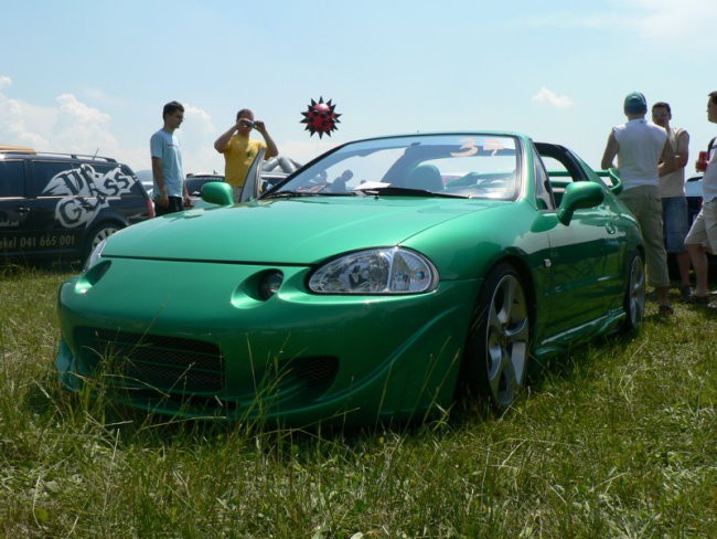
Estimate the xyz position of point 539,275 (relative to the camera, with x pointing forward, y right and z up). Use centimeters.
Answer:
(379, 78, -3)

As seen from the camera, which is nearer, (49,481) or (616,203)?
(49,481)

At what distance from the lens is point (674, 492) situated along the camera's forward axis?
8.33 feet

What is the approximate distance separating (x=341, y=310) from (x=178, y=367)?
62cm

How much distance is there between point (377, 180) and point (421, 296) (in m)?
1.48

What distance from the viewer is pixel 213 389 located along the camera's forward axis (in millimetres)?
2990

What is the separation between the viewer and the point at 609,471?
265 centimetres

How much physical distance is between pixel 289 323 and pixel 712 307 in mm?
5217

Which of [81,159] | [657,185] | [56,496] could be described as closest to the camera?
[56,496]

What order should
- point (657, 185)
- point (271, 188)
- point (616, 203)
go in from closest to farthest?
point (271, 188) → point (616, 203) → point (657, 185)

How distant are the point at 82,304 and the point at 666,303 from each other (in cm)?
494

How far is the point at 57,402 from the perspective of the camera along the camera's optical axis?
3.28m

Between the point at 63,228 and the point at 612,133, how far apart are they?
249 inches

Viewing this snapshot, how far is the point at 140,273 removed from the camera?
324cm

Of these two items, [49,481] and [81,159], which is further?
[81,159]

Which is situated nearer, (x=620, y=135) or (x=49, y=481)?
(x=49, y=481)

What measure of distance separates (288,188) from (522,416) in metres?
1.85

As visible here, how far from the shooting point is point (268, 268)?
3.04m

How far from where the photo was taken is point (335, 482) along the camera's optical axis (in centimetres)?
251

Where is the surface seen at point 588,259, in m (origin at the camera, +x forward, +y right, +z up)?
(4.55, 1.19, 0.05)

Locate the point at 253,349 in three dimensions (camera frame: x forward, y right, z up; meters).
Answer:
(2.88, -0.34, -0.26)

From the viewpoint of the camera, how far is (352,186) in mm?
4359

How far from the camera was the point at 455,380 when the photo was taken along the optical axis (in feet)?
10.3
